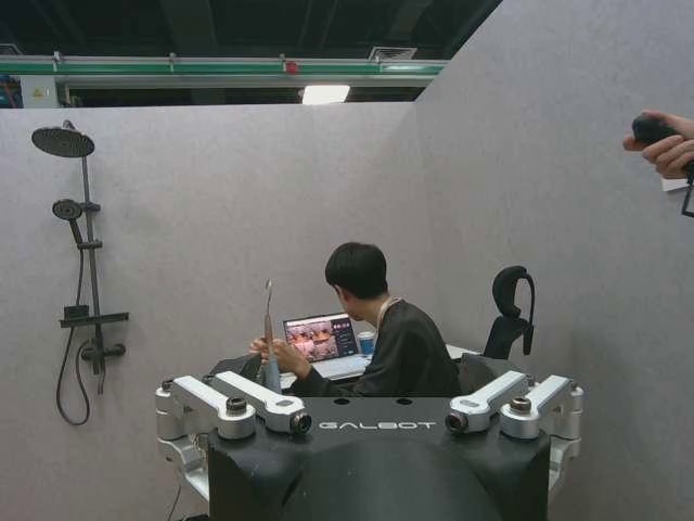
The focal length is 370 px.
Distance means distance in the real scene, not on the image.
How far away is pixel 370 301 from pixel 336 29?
376.3 cm

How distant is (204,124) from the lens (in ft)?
6.05

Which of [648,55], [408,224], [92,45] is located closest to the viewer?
[648,55]

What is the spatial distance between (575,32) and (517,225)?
0.65 m

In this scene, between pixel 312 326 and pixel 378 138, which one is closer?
pixel 312 326

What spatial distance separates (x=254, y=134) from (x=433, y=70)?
2889mm

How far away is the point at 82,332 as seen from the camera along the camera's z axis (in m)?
1.63

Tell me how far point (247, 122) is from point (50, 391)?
4.990 ft

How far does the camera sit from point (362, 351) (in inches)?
71.72

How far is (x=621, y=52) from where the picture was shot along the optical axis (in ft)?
3.37

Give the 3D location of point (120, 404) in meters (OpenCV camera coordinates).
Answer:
(-0.999, 0.650, 1.647)

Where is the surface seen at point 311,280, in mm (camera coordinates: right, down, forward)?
(-167, 110, 1914)

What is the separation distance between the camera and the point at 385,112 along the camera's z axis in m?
2.11

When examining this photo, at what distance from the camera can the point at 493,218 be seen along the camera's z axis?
1585 mm

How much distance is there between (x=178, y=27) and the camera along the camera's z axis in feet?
9.69

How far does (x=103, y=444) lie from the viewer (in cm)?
161.6

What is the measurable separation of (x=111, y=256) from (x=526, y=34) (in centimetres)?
193.2

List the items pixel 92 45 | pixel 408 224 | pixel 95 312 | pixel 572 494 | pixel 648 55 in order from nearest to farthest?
pixel 648 55, pixel 572 494, pixel 95 312, pixel 408 224, pixel 92 45

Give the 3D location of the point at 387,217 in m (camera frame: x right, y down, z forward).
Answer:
(0.235, -0.225, 2.054)

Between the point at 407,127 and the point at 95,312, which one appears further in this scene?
the point at 407,127

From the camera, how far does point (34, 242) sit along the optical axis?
1620 millimetres

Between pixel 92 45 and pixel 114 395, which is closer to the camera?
pixel 114 395

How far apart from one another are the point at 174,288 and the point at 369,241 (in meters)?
0.98
